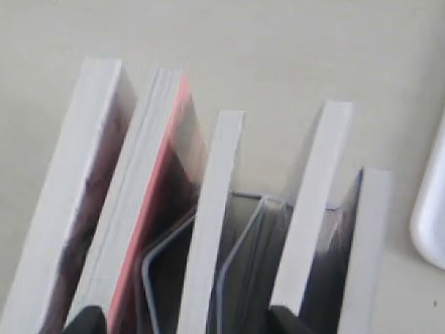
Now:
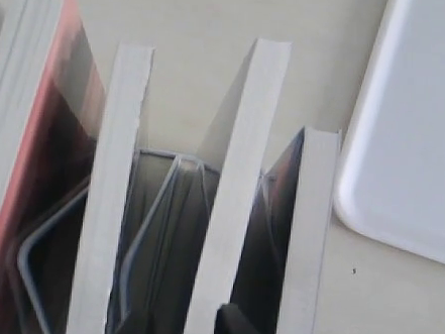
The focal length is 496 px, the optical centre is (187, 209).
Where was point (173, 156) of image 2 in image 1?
[259, 197]
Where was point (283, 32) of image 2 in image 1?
[362, 84]
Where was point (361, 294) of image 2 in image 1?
[443, 325]
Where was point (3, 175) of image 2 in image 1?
[136, 206]
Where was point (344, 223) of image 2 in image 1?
[424, 257]
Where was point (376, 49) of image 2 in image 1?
out of view
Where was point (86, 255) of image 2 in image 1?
[193, 265]
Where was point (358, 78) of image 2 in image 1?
[436, 122]
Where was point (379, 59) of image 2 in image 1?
out of view
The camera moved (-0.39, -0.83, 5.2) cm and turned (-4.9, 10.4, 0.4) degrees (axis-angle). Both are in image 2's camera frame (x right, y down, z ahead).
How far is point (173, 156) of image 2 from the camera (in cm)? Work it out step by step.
Same point in image 1: (259, 197)
Lens distortion: small
Without the rotation = (259, 197) rotated by (4.9, -10.4, -0.4) degrees = (168, 154)
Disparity in x = 168 − 173 = -5 px, too small to triangulate
Depth by eye ≈ 36.6 cm
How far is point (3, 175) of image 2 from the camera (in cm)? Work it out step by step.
Same point in image 1: (136, 206)
Lens distortion: small
Without the rotation = (136, 206) rotated by (4.9, -10.4, -0.4) degrees = (42, 163)
Disparity in x = 42 − 3 = 39 px
Pixels from centre = 42 − 187 = -145 px
Depth = (focal length × move right − pixels from centre × move ahead) / disparity = (496 × (-0.39) − (-145) × 5.2) / 39 = (-193.44 − (-754)) / 39 = 560.56 / 39 = 14.4 cm
